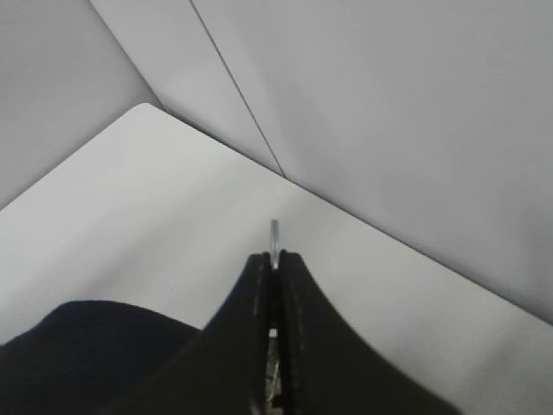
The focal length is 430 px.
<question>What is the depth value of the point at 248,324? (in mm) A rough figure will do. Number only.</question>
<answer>82</answer>
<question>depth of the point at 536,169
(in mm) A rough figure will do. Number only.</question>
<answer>184</answer>
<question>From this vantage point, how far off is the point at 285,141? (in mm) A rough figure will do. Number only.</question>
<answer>399</answer>
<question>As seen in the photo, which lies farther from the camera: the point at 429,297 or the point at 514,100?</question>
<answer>point at 429,297</answer>
